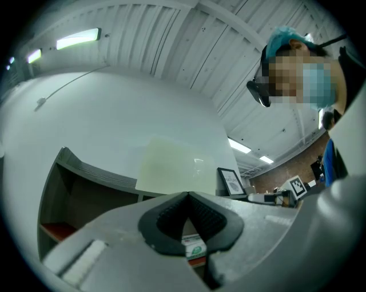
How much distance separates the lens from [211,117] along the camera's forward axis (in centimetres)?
96.7

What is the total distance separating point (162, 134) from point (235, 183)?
54.9 centimetres

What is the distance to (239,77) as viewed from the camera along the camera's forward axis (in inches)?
43.31

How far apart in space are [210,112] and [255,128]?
1.812 m

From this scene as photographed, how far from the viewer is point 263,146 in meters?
2.563

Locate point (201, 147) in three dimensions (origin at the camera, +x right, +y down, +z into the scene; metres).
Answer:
(0.108, -0.005, 0.593)

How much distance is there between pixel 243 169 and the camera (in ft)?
12.796

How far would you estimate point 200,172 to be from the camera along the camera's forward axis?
47.3 centimetres

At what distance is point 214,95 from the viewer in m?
1.425

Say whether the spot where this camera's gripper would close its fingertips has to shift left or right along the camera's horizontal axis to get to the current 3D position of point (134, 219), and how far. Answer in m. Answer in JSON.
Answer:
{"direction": "left", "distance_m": 0.048}

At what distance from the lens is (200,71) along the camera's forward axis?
3.621 feet

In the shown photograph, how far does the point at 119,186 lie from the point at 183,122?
1.977ft

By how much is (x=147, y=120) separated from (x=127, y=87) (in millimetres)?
542

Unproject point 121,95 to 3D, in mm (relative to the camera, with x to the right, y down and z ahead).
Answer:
(-540, -443, 554)

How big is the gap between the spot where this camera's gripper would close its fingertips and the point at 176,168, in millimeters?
326

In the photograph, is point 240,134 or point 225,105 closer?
point 225,105

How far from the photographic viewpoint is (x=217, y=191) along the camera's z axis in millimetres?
443

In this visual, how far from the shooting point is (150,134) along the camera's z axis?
0.475m

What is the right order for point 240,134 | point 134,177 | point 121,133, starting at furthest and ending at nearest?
point 240,134, point 121,133, point 134,177

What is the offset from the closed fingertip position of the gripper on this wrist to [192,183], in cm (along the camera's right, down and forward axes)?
(3.0, 12.4, 30.9)

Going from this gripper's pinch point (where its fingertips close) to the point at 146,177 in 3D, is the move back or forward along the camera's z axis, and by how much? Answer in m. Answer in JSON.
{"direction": "forward", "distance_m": 0.234}

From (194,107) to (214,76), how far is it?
0.860 meters

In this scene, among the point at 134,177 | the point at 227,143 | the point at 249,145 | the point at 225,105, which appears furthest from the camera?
the point at 249,145

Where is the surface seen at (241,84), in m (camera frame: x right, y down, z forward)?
(1.007, -1.158, 1.190)

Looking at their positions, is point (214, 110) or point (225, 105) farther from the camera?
point (225, 105)

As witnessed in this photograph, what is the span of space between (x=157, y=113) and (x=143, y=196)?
1.896ft

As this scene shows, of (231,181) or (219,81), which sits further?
(219,81)
